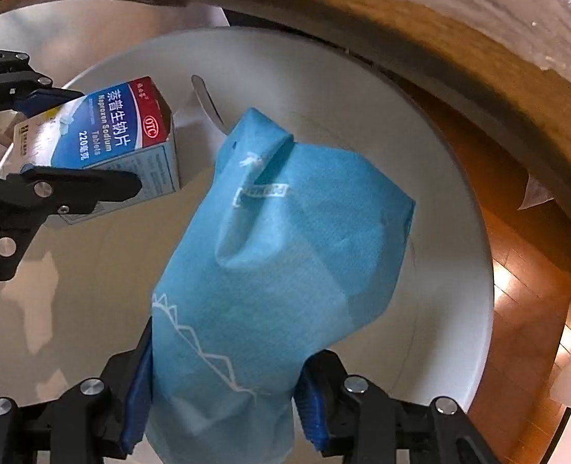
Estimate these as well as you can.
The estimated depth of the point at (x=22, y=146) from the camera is 10.2 centimeters.
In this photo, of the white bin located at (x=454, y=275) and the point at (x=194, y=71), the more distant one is the point at (x=194, y=71).
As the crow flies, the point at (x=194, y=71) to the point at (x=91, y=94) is 5.9 centimeters.
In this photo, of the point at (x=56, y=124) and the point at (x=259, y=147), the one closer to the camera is the point at (x=259, y=147).
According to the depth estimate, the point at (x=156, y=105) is 12.4 centimeters from the camera.
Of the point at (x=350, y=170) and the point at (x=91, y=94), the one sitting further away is the point at (x=91, y=94).
